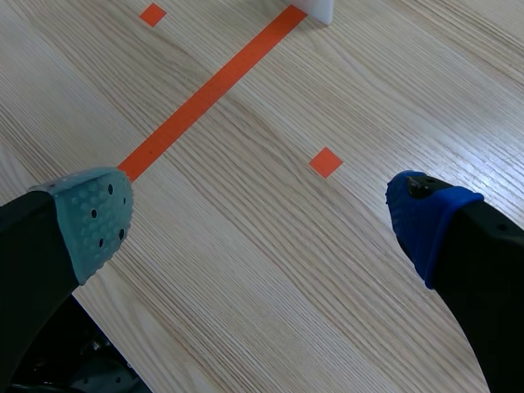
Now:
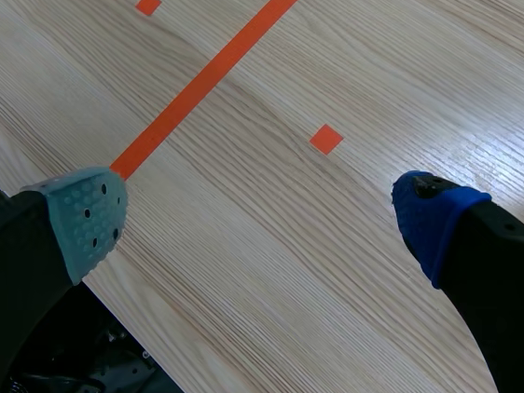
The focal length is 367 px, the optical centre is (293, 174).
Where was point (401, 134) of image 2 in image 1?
[400, 161]
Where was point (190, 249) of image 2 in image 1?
[184, 267]
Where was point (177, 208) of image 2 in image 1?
[172, 224]
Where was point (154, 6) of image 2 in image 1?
[158, 17]
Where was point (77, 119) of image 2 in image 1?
[75, 128]
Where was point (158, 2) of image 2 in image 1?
[163, 13]
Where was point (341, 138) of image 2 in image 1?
[341, 162]
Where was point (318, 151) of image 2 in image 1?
[317, 174]
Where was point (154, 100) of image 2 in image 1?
[154, 112]
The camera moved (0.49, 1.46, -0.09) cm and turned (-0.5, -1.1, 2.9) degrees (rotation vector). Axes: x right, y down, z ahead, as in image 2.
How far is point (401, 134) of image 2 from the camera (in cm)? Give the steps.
In image 1: (400, 161)
Lens distortion: small
Corrected for the turn = (400, 161) rotated by (0.5, 1.1, -2.9) degrees = (407, 152)
Disparity in y = 152 − 134 = 18 px
Pixels from centre = 152 − 174 = -22 px
Depth = (focal length × move down − pixels from centre × move ahead) / disparity = (367 × 1.46 − (-22) × (-0.09)) / 18 = (535.82 − 1.98) / 18 = 533.84 / 18 = 29.7 cm
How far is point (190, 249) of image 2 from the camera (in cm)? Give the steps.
In image 1: (184, 267)
Lens distortion: small
Corrected for the turn = (184, 267) rotated by (0.5, 1.1, -2.9) degrees = (197, 268)
Disparity in y = 268 − 249 = 19 px
Pixels from centre = 268 − 174 = 94 px
Depth = (focal length × move down − pixels from centre × move ahead) / disparity = (367 × 1.46 − 94 × (-0.09)) / 19 = (535.82 − (-8.46)) / 19 = 544.28 / 19 = 28.6 cm
